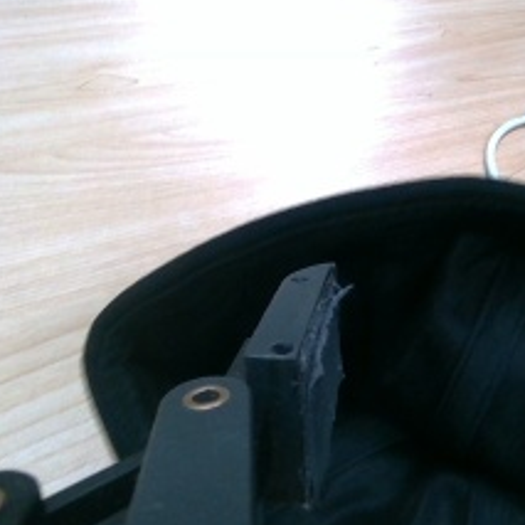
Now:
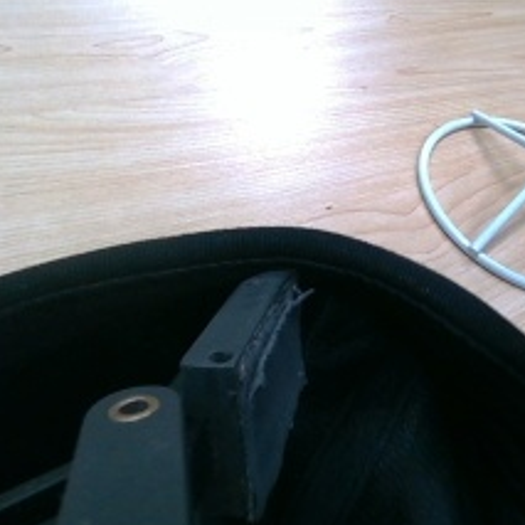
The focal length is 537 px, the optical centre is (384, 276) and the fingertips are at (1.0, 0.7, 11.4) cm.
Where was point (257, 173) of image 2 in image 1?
[330, 176]
